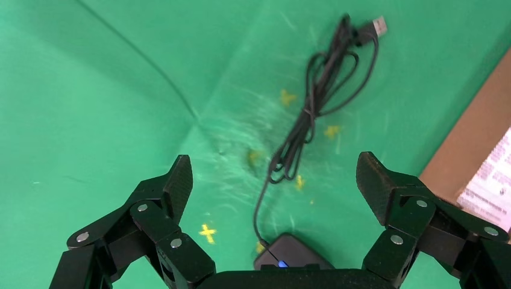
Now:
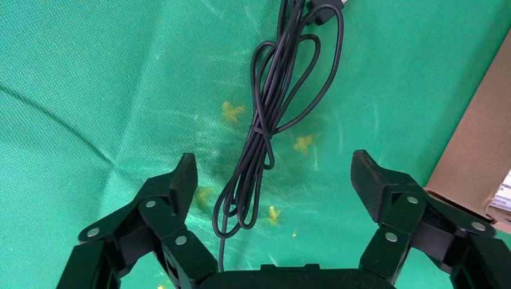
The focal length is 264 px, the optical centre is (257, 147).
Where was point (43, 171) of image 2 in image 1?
[149, 116]
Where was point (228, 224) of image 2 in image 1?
[266, 182]
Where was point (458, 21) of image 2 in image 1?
[457, 59]
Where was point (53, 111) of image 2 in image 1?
[168, 74]
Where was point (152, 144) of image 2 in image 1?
[227, 111]
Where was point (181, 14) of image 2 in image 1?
[267, 23]
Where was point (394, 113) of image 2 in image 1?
[401, 120]
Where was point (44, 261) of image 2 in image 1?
[130, 184]
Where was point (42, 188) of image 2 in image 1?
[145, 128]
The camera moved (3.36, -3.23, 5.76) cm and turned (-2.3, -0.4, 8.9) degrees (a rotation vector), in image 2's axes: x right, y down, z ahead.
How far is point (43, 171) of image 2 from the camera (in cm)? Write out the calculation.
Same point in image 1: (149, 116)
Lens distortion: small
With the camera's turn undone = (149, 116) rotated by (2.3, 0.4, -8.9) degrees = (146, 122)
Parallax in x = 146 − 43 = 103 px
Pixels from centre = 146 − 257 = -111 px
Depth = (focal length × move right − pixels from centre × move ahead) ÷ parallax = (264 × 3.36 − (-111) × 5.76) ÷ 103 = (887.04 − (-639.36)) ÷ 103 = 1526.4 ÷ 103 = 14.8 cm
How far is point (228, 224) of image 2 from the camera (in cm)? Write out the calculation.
Same point in image 1: (266, 182)
Lens distortion: small
With the camera's turn undone = (266, 182) rotated by (2.3, 0.4, -8.9) degrees = (272, 169)
Parallax in y = 169 − 224 = -55 px
Pixels from centre = 169 − 147 = 22 px
Depth = (focal length × move down − pixels from centre × move ahead) ÷ parallax = (264 × (-3.23) − 22 × 5.76) ÷ (-55) = (-852.72 − 126.72) ÷ (-55) = -979.44 ÷ (-55) = 17.8 cm
